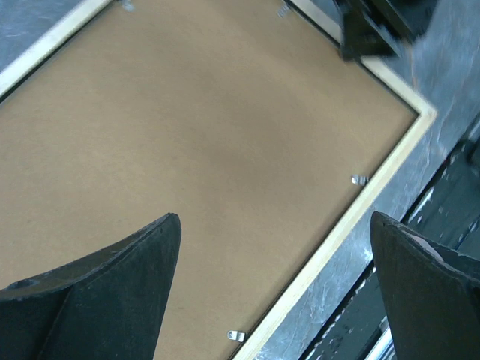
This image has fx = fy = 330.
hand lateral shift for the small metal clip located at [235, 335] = Left 39 mm
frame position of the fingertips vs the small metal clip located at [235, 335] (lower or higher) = Higher
